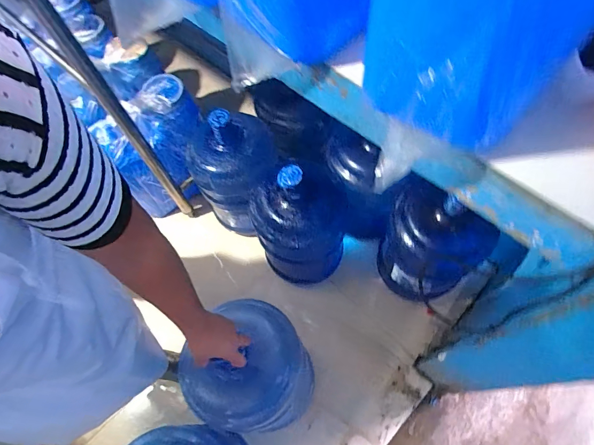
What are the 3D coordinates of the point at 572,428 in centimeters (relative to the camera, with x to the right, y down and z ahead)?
(78.9, 59.0, 105.8)

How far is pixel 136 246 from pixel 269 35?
31.6cm

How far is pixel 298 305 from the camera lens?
1.300m

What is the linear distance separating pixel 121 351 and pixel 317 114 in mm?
779

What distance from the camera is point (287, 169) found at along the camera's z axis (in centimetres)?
85.4

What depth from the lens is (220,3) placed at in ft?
1.637

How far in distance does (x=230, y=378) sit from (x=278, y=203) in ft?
1.379

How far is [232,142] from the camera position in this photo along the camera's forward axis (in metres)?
1.065

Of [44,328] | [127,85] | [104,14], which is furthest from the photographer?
[127,85]

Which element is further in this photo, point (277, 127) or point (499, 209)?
point (277, 127)

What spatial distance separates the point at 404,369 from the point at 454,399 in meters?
0.159

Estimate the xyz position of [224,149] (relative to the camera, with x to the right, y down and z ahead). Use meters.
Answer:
(-0.201, -0.204, 1.040)

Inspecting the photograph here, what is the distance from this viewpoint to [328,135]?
1080 millimetres

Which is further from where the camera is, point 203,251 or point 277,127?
point 203,251

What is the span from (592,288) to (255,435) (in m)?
0.996

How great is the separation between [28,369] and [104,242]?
385 millimetres

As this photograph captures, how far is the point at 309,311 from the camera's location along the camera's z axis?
1.283 metres

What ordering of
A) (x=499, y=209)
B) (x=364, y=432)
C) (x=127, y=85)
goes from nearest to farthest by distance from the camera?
(x=499, y=209)
(x=364, y=432)
(x=127, y=85)

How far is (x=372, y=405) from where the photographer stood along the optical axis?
1085 mm

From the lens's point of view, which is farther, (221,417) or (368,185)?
(368,185)

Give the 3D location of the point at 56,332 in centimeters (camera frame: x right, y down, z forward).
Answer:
(-40.2, 18.4, 62.7)

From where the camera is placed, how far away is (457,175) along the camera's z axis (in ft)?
1.490

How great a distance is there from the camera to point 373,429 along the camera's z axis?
40.99 inches
